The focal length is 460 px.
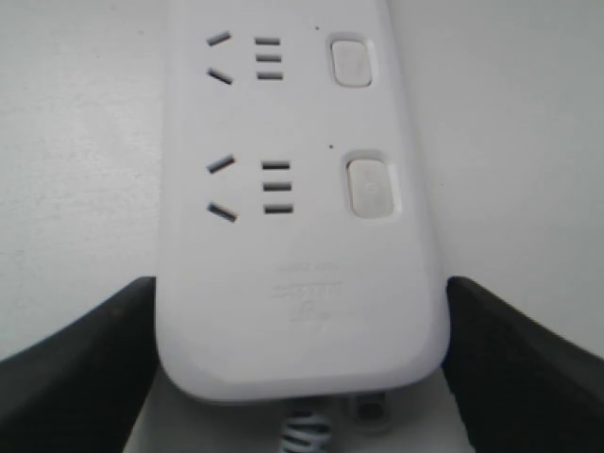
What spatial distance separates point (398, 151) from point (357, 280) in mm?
40

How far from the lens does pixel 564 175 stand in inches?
6.66

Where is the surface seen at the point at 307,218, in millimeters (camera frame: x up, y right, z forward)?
(-3, 2, 121)

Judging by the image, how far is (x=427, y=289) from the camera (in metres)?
0.119

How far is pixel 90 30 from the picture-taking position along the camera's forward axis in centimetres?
16.6

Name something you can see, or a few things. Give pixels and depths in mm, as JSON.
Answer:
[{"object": "strip", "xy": [293, 236], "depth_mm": 119}]

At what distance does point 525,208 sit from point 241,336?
110 millimetres

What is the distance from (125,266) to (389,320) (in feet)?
0.254

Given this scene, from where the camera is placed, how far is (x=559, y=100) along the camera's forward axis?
0.182 meters

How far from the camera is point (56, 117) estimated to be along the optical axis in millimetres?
152

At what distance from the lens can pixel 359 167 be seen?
0.129m

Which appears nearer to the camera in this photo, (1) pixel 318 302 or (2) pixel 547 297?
(1) pixel 318 302

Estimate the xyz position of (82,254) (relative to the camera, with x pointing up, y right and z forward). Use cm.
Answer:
(-1.4, -6.4, 13.7)

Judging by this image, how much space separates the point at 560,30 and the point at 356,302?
15.8 cm

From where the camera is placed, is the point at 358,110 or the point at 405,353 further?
the point at 358,110

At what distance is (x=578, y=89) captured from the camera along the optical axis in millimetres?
185

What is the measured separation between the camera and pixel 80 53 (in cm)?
16.2

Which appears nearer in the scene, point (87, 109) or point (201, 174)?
point (201, 174)
